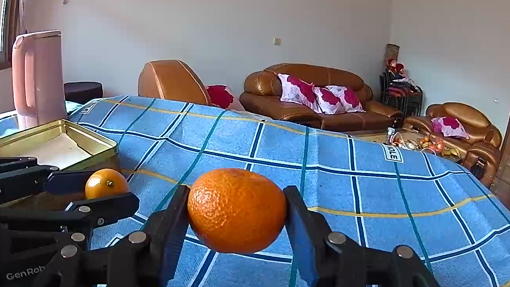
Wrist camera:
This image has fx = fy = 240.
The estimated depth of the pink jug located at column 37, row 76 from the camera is 37 centimetres.
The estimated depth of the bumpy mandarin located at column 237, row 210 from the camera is 9 centimetres.
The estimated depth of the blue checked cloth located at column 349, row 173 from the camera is 32 centimetres.
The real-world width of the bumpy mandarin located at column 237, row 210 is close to 4 centimetres.
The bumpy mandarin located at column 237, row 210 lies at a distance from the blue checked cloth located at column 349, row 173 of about 28 centimetres.
